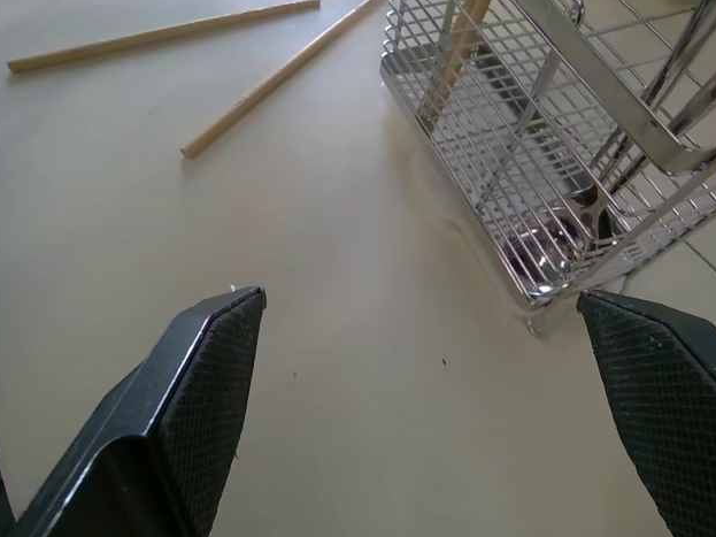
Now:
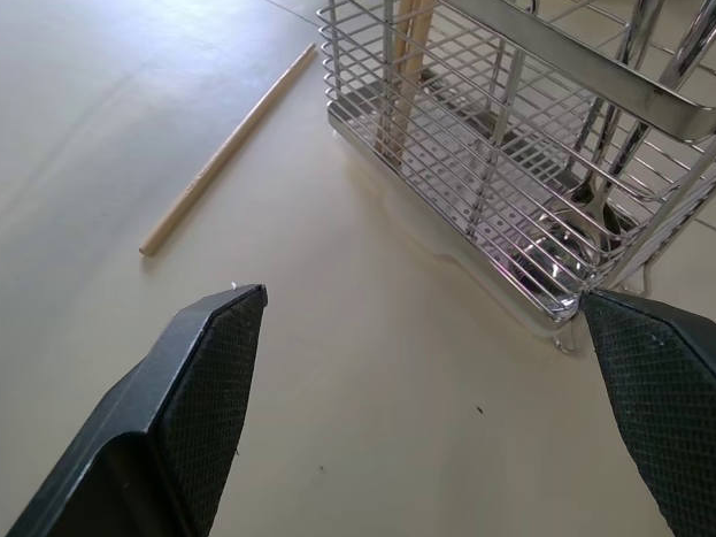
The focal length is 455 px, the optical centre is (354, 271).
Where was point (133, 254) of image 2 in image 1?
[174, 152]
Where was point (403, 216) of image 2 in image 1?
[425, 178]
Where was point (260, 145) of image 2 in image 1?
[310, 78]
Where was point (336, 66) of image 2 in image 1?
[398, 20]
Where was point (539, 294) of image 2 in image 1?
[522, 277]
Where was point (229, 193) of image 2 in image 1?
[271, 117]
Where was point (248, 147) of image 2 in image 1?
[299, 78]
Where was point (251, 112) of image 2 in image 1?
[309, 43]
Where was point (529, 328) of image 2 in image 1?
[507, 304]
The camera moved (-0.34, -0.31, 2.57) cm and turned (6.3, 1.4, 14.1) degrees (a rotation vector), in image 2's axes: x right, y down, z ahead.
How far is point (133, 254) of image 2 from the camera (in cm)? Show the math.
Match in image 1: (174, 152)
Lens distortion: small
Corrected for the turn = (174, 152) rotated by (-6.3, -1.4, -14.1) degrees = (147, 251)
Parallax in x = 147 − 133 = 14 px
Pixels from centre = 147 − 354 = -207 px
Depth = (focal length × move right − pixels from centre × move ahead) / parallax = (455 × (-0.34) − (-207) × 2.57) / 14 = (-154.7 − (-531.99)) / 14 = 377.29 / 14 = 26.9 cm
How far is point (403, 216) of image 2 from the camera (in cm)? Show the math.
Match in image 1: (425, 178)
Lens distortion: small
Corrected for the turn = (425, 178) rotated by (-6.3, -1.4, -14.1) degrees = (394, 216)
Parallax in x = 394 − 403 = -9 px, too small to triangulate
Depth ≈ 28.3 cm
